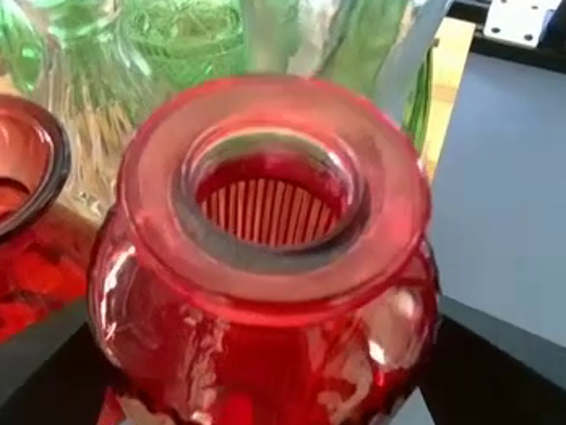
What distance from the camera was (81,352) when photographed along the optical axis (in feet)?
0.262

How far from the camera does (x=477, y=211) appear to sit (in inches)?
17.42

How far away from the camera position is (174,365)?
0.238 ft

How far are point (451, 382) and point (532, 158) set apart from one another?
437 mm

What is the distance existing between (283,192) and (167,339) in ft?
0.093

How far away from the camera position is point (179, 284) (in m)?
0.063

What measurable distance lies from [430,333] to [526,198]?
1.343 feet

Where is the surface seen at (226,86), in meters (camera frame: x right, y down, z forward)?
(-0.009, -0.019, 0.078)

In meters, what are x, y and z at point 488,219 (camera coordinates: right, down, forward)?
(0.159, 0.006, 0.439)

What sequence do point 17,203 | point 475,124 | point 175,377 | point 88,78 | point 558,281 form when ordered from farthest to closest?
1. point 475,124
2. point 558,281
3. point 88,78
4. point 17,203
5. point 175,377

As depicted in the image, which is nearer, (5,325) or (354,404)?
(354,404)

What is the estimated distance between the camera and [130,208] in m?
0.066

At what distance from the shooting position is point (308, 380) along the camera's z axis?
0.239 ft

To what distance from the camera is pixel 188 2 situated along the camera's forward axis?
0.177m

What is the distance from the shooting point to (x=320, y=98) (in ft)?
0.257

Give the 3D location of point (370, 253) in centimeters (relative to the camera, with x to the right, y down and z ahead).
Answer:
(1.1, 0.5, 6.7)

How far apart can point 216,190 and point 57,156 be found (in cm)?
4.4

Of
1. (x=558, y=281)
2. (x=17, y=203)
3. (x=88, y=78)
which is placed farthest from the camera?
(x=558, y=281)

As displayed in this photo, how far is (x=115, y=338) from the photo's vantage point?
0.076 metres

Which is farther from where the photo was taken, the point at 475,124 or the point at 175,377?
the point at 475,124

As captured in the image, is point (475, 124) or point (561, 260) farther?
point (475, 124)

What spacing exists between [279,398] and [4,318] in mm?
75
